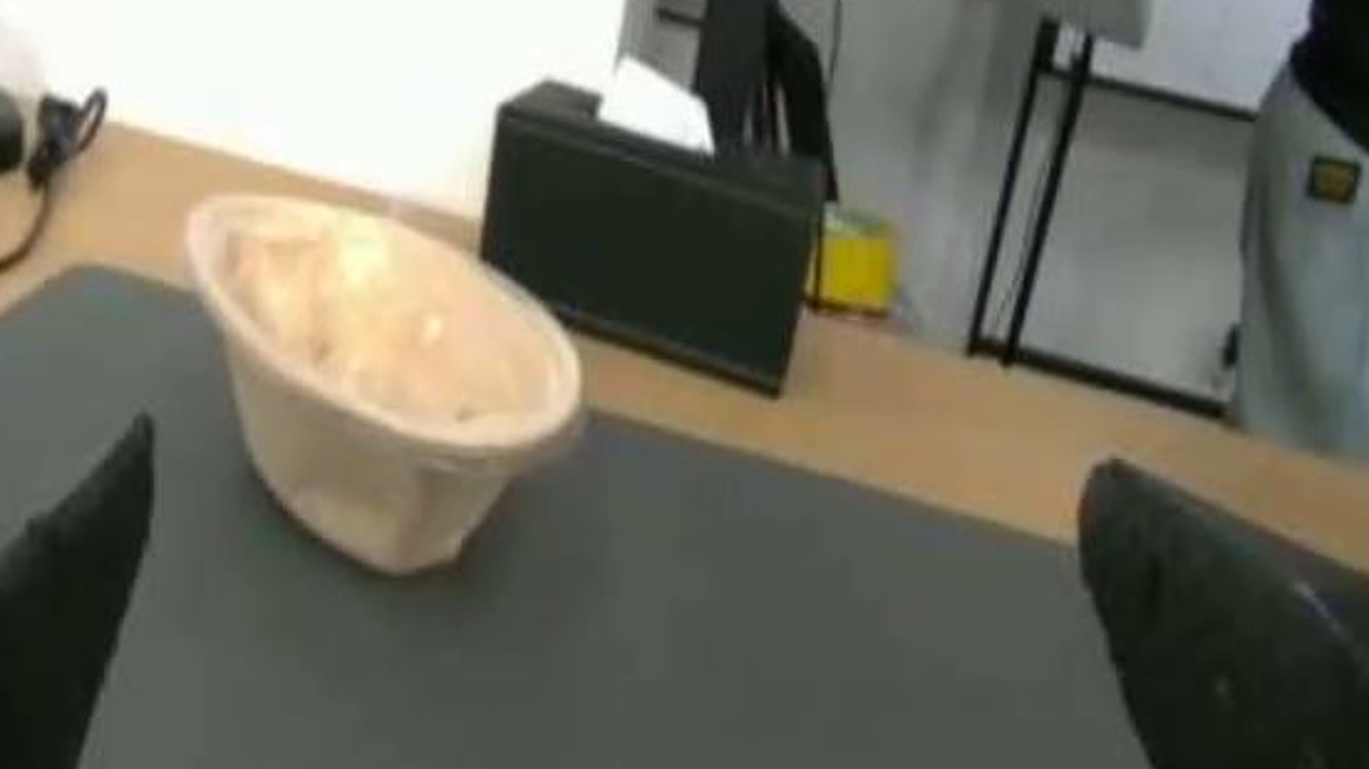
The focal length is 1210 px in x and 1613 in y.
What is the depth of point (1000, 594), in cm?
57.1
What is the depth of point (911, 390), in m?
0.785
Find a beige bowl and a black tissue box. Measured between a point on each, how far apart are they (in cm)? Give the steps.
Beige bowl: pixel (474, 365), depth ≈ 53.1 cm
Black tissue box: pixel (658, 246), depth ≈ 72.2 cm
Gap across the image ≈ 12.4 cm
Depth gap = 72.2 - 53.1 = 19.1 cm
Straight-line distance = √(gap across the image² + depth gap²) = √(12.4² + 19.1²) = 22.8 cm
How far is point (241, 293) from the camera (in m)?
0.525
